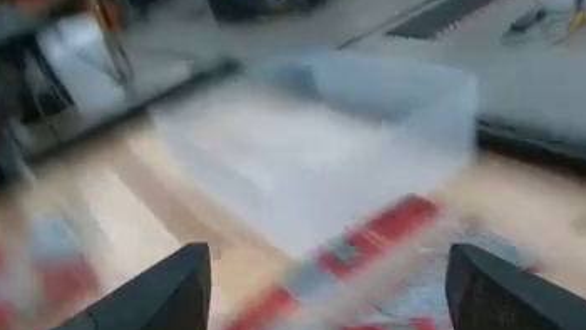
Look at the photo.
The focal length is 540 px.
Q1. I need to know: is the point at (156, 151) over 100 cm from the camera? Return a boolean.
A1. False

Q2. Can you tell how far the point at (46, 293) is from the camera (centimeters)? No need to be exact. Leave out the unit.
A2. 45

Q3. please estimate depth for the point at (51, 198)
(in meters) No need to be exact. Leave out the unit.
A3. 0.65

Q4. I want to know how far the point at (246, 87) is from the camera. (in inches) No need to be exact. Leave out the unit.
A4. 25

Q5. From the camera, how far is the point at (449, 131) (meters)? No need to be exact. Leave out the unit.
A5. 0.40

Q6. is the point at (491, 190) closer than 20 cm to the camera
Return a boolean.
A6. False

